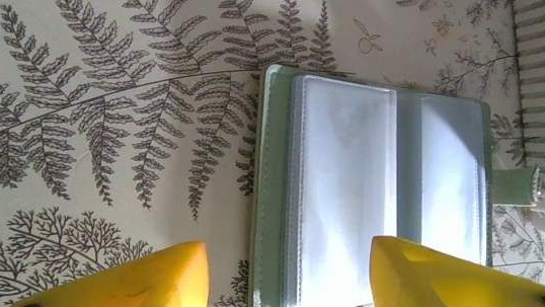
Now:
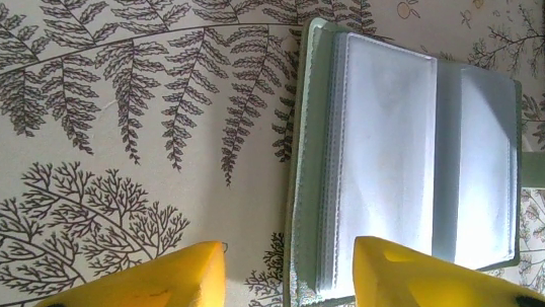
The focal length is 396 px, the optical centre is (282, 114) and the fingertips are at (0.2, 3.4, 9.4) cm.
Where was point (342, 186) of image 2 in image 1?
[303, 217]
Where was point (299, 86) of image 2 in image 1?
[258, 127]
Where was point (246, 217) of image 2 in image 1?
[213, 247]
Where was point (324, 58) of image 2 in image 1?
[282, 100]
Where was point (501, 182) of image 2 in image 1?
[469, 202]
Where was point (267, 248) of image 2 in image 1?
[234, 275]
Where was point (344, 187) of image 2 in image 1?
[305, 218]
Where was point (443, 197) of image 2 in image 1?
[406, 219]
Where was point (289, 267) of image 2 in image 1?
[252, 292]
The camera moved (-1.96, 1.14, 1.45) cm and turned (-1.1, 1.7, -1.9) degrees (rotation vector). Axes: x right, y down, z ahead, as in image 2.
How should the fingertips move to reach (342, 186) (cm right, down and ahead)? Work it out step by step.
Match in image 1: (303, 217)
Lens distortion: small
Corrected for the turn = (303, 217) rotated by (1.1, -1.7, 1.9) degrees = (288, 209)
Disparity in x = 288 − 342 = -54 px
Pixels from centre = 288 − 282 = 6 px
Depth = (focal length × move right − pixels from centre × move ahead) ÷ disparity = (396 × (-1.96) − 6 × 1.45) ÷ (-54) = (-776.16 − 8.7) ÷ (-54) = -784.86 ÷ (-54) = 14.5 cm
Right of the camera = (x − centre x) × depth ÷ focal length = (342 − 282) × 14.5 ÷ 396 = 2.2 cm
Down from the camera = (y − centre y) × depth ÷ focal length = (186 − 114) × 14.5 ÷ 396 = 2.6 cm
From the fingertips = (right, down, depth) − fingertips = (2.2, 2.6, 14.5) − (0.2, 3.4, 9.4) = (2.0, -0.8, 5.1) cm
Would closing now pinch that exact spot? no
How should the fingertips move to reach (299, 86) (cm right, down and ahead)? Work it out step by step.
Match in image 1: (258, 127)
Lens distortion: small
Corrected for the turn = (258, 127) rotated by (1.1, -1.7, 1.9) degrees = (246, 118)
Disparity in x = 246 − 299 = -53 px
Pixels from centre = 246 − 282 = -36 px
Depth = (focal length × move right − pixels from centre × move ahead) ÷ disparity = (396 × (-1.96) − (-36) × 1.45) ÷ (-53) = (-776.16 − (-52.2)) ÷ (-53) = -723.96 ÷ (-53) = 13.7 cm
Right of the camera = (x − centre x) × depth ÷ focal length = (299 − 282) × 13.7 ÷ 396 = 0.6 cm
Down from the camera = (y − centre y) × depth ÷ focal length = (86 − 114) × 13.7 ÷ 396 = -1.0 cm
From the fingertips = (right, down, depth) − fingertips = (0.6, -1.0, 13.7) − (0.2, 3.4, 9.4) = (0.4, -4.4, 4.3) cm
Would closing now pinch that exact spot? no
